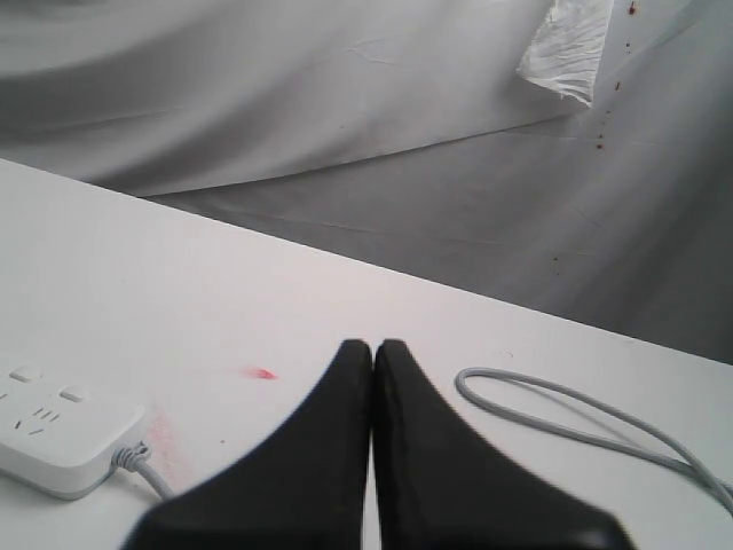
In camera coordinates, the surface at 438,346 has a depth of 55 centimeters.
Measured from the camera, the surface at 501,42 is 100 centimeters away.
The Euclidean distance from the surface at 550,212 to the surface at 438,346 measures 62 centimeters.
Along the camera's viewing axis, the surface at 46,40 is 117 centimeters out.
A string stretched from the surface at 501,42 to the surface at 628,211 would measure 38 centimeters.
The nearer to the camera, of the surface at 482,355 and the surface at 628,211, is the surface at 482,355.
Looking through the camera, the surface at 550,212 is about 108 centimeters away.
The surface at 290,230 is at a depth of 122 centimeters.
